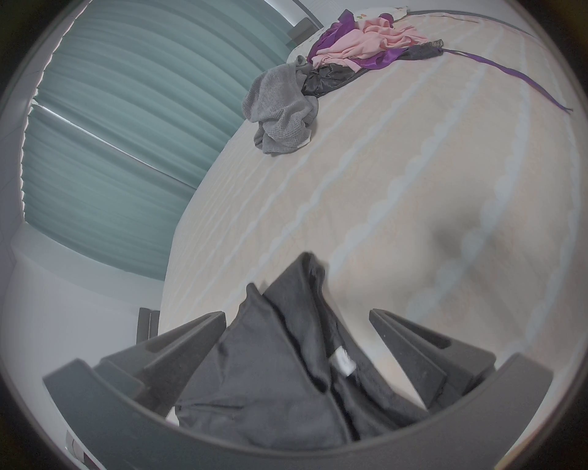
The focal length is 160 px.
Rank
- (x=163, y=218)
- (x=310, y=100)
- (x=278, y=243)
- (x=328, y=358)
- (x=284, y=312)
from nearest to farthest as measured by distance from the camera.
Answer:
(x=328, y=358) < (x=284, y=312) < (x=278, y=243) < (x=310, y=100) < (x=163, y=218)

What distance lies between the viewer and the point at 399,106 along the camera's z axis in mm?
143

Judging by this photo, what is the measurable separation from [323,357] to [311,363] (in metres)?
0.01

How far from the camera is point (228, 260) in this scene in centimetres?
28.1

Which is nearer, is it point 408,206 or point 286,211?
point 408,206

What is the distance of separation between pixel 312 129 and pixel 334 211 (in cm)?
18.9

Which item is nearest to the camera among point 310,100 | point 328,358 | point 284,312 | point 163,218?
point 328,358

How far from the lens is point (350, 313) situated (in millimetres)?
116

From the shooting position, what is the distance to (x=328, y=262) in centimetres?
14.7

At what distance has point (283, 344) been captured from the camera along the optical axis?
5.29 inches

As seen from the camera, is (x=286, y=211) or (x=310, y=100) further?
(x=310, y=100)

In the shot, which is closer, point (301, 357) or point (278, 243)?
point (301, 357)

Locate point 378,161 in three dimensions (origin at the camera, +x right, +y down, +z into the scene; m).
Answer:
(0.088, -0.077, 0.144)

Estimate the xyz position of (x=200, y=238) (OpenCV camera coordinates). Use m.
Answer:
(-0.326, 0.013, 0.496)

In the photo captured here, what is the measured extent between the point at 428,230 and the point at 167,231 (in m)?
2.18

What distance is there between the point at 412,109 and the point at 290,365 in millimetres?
306

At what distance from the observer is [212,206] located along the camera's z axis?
1.720 ft

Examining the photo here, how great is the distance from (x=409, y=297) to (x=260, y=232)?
20.5 centimetres

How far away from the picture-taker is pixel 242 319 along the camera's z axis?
7.22 inches

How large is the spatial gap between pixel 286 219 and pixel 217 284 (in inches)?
7.75

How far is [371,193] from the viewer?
140 millimetres

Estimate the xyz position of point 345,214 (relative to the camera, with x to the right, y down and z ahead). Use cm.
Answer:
(5.0, -2.0, 15.2)

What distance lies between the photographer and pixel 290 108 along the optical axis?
0.704 ft
